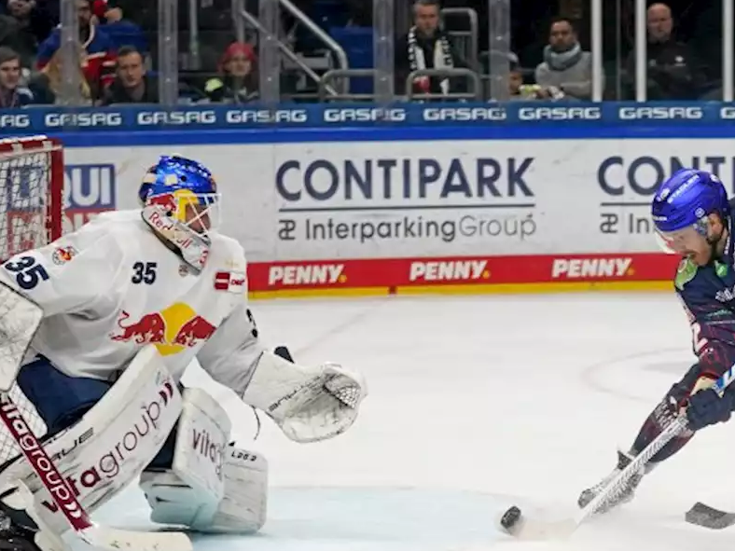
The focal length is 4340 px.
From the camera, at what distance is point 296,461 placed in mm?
11562

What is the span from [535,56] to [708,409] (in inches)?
401

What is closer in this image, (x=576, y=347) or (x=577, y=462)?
(x=577, y=462)

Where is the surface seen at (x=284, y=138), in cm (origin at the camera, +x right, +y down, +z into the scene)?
(-35, -58, 1849)

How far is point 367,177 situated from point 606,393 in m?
5.10

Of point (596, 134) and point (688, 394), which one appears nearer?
point (688, 394)

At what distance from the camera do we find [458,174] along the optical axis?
18.7m

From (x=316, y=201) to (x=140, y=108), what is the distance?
2.82ft

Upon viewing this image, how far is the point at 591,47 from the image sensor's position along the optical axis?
62.9ft

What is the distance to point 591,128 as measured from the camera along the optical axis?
62.2 ft

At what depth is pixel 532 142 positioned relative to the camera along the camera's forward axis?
18816mm

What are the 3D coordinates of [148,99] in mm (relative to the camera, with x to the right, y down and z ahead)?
(-930, -750, 18475)

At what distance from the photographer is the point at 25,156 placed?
388 inches

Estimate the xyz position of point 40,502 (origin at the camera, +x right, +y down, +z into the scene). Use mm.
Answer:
(-650, 450, 8641)

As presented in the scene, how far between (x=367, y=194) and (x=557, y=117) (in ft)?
3.19

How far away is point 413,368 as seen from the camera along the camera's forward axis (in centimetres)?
1452

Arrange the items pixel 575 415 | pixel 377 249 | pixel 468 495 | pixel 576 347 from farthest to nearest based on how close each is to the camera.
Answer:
pixel 377 249 > pixel 576 347 > pixel 575 415 > pixel 468 495

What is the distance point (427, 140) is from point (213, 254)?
379 inches

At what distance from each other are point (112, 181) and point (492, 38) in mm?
2002

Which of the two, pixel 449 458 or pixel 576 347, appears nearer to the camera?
pixel 449 458

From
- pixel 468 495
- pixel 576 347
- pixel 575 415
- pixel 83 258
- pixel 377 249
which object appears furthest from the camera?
pixel 377 249

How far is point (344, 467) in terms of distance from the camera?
11262mm

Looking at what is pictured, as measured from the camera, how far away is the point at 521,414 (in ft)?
42.2
